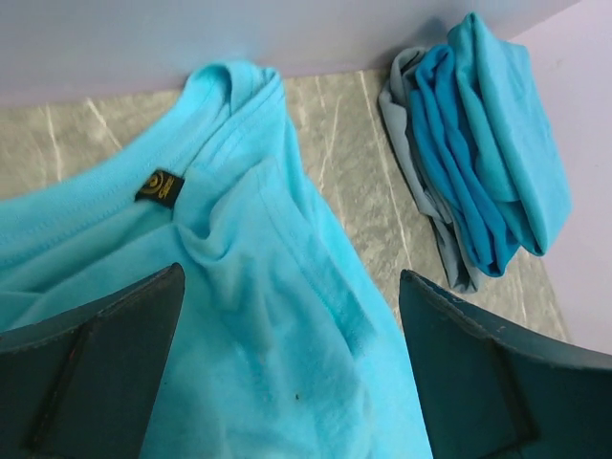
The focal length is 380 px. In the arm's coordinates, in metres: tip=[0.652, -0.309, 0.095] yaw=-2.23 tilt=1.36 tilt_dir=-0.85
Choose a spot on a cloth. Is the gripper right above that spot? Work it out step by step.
Cloth: pixel (288, 365)
Spot straight below the gripper: (237, 293)
Gap right in the image ≈ 0.030 m
Gap up in the image ≈ -0.031 m
Image right, in the arm's axes = (cos(yaw), sin(yaw)) = (cos(-2.23), sin(-2.23)) = (-0.612, -0.790)
Image up, in the arm's axes = (-sin(yaw), cos(yaw)) = (0.790, -0.612)
Move = gap right × image right + gap up × image up = 0.030 × (-0.612, -0.790) + (-0.031) × (0.790, -0.612) = (-0.043, -0.005) m
New position = tip + move = (0.652, -0.309) + (-0.043, -0.005) = (0.609, -0.314) m
Length of the move = √((-0.043)² + (-0.005)²) = 0.043 m
Lined up (within 0.02 m)? 0.043 ≥ 0.02, so no
